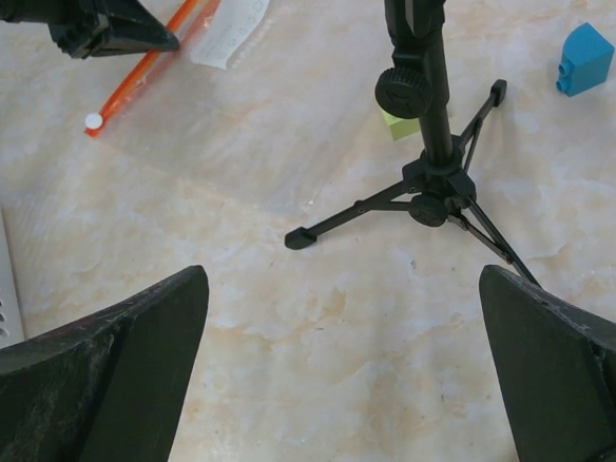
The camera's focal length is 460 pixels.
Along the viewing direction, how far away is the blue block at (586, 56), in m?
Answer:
0.305 metres.
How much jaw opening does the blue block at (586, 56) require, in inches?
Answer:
1.3 inches.
